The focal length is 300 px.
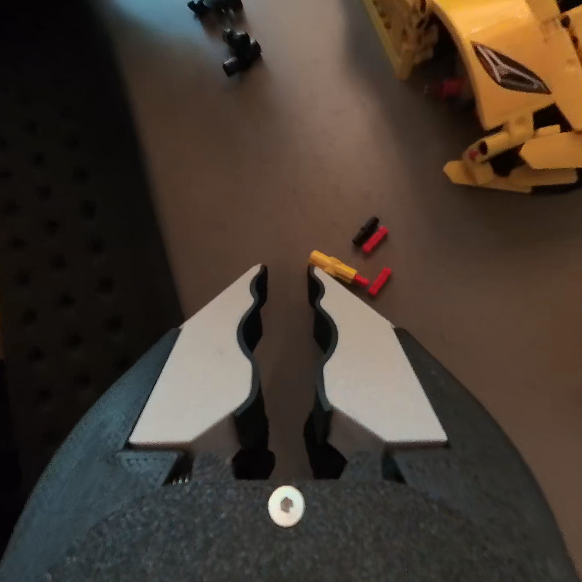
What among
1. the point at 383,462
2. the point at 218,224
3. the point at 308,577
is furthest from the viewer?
the point at 218,224

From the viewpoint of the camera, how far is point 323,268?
0.150m

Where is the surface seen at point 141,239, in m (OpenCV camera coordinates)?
(-0.081, -0.027, 0.162)

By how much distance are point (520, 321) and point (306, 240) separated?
0.352 feet

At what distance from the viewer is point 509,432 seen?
0.129 metres

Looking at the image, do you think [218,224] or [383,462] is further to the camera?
[218,224]

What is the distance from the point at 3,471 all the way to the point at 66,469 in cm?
14.1

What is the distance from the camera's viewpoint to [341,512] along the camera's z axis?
1.87 inches

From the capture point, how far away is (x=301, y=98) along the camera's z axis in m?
0.173

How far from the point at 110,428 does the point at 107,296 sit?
10.6 centimetres

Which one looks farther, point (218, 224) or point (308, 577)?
point (218, 224)

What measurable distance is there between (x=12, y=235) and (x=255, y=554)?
20.8 centimetres

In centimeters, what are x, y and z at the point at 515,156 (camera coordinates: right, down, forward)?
(9.7, -5.8, 13.0)

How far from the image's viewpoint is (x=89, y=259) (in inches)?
6.18

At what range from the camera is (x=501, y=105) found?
0.109 meters

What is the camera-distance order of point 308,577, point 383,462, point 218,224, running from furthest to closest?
1. point 218,224
2. point 383,462
3. point 308,577

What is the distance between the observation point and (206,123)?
0.182 m

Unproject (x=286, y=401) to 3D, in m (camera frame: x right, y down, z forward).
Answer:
(-0.002, 0.056, 0.148)

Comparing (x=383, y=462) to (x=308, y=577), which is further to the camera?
(x=383, y=462)

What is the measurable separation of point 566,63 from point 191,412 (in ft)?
0.555

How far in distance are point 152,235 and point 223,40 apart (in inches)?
4.92

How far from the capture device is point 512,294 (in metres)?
0.138

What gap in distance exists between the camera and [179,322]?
157 millimetres
